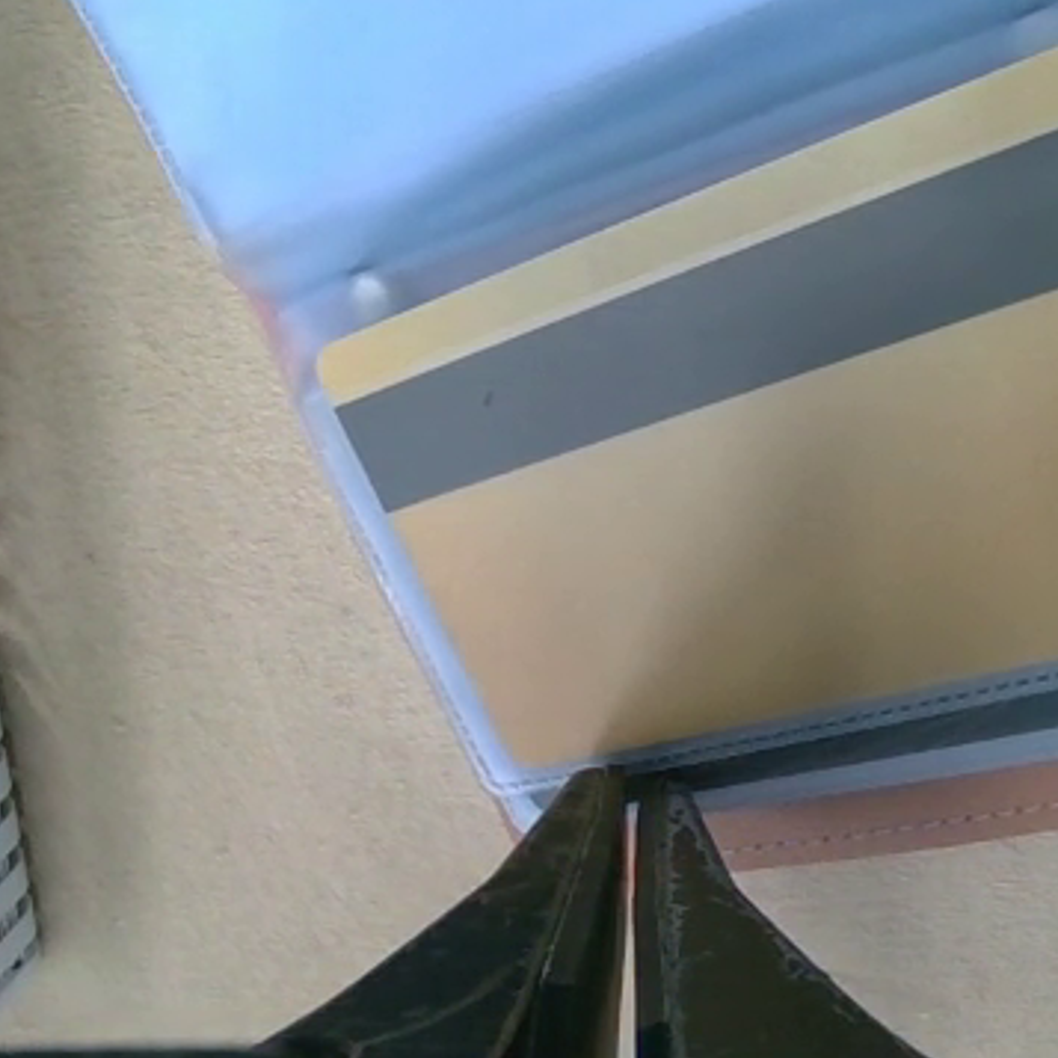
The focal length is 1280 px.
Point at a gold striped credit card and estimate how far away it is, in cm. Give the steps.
Pixel: (795, 451)
Endpoints: (714, 189), (864, 704)
Size in pixels = √((864 − 714)² + (704 − 189)²) = 536 px
Physical size ≈ 5.4 cm
Depth = focal length × physical size / size in pixels = 1280 × 5.4 / 536 = 12.9 cm
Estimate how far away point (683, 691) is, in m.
0.141
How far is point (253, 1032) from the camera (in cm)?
20.5
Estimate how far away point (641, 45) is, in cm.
11.5
